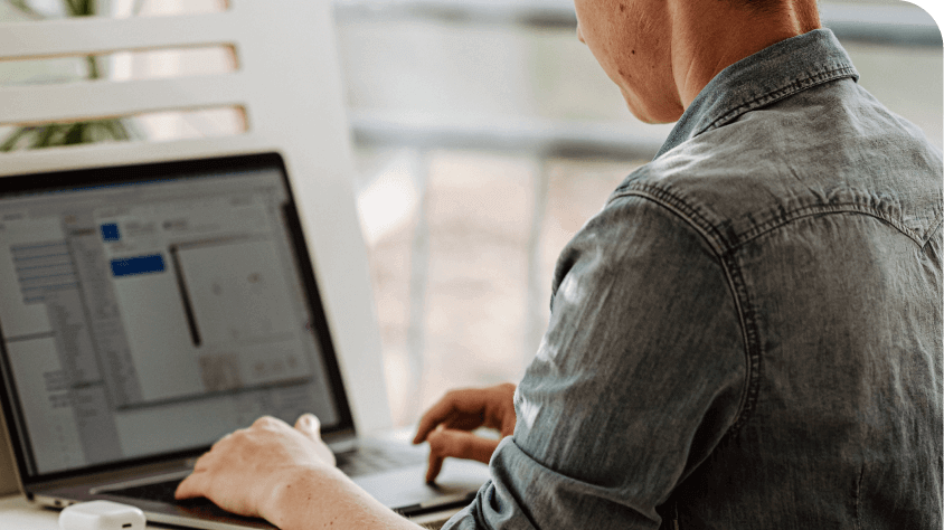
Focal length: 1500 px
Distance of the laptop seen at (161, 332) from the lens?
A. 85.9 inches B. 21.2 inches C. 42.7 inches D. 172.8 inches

C

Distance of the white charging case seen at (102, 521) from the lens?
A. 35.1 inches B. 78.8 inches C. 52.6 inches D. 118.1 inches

A

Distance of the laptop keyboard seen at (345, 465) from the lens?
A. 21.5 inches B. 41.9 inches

B

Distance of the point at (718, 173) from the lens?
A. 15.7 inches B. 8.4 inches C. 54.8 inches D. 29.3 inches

D

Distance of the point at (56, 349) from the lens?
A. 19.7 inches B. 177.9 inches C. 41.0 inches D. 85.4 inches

C

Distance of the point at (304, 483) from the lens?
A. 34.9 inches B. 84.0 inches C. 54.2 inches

A

